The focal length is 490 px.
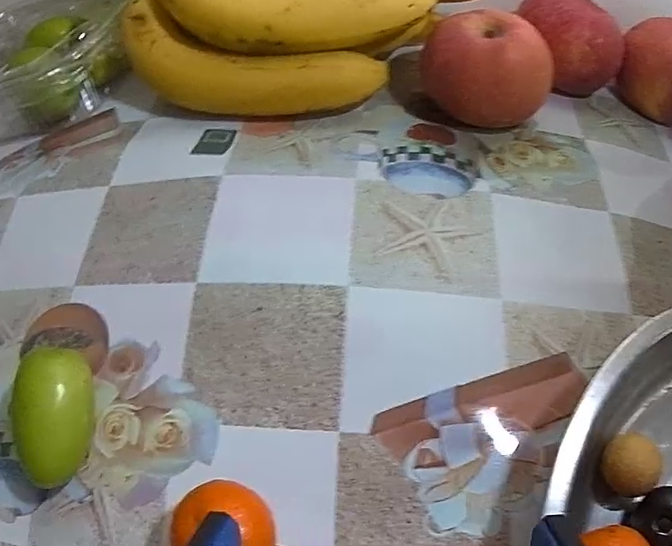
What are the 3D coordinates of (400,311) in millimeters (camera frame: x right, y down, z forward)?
(27, 16, 202)

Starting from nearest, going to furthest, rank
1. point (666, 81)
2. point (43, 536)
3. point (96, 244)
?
point (43, 536) < point (96, 244) < point (666, 81)

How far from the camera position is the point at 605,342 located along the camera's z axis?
0.195 meters

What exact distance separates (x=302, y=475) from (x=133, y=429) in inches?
2.88

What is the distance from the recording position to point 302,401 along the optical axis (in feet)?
0.604

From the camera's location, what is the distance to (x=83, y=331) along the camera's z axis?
0.674ft

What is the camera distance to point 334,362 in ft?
0.630

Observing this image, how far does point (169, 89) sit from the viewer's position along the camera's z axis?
0.264 m

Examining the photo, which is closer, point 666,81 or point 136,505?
point 136,505

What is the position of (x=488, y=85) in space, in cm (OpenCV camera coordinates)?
(7.4, -10.0, 23.3)

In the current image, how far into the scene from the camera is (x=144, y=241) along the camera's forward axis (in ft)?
0.745

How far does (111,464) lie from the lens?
0.571 ft

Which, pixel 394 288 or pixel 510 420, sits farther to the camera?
pixel 394 288

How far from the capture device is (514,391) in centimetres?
18.3

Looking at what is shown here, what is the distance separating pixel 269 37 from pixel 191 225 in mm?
108

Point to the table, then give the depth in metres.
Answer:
(496, 436), 0.174 metres

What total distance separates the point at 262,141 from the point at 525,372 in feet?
0.581
